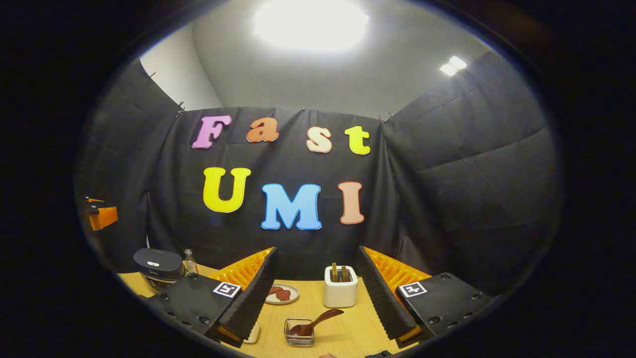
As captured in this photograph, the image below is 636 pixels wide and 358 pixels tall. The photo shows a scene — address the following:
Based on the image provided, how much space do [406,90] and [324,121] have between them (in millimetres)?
2299

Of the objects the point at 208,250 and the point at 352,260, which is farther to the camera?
the point at 352,260

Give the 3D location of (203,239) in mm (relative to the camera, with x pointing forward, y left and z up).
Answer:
(773, 752, -432)

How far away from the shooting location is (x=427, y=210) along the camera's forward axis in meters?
0.77

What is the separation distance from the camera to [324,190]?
107.1 cm

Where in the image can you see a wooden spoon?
(318, 320)

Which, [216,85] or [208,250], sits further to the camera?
[216,85]

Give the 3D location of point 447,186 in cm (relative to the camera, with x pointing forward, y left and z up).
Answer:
(63.3, -68.0, -2.7)

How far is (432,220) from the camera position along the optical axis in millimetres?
719

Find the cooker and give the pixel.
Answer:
[159,268]

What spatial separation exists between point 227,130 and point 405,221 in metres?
1.53

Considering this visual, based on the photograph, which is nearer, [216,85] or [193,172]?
[193,172]

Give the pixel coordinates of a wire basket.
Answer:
[299, 333]

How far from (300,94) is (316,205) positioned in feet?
8.83

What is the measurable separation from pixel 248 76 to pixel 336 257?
10.882 feet

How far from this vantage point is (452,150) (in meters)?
0.60

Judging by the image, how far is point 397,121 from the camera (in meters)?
1.14

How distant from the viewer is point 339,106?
294.1 cm

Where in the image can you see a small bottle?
(189, 261)

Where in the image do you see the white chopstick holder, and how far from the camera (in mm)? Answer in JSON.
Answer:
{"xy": [341, 293], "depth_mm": 438}

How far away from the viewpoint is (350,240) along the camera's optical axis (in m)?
1.01

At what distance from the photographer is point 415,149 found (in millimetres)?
917
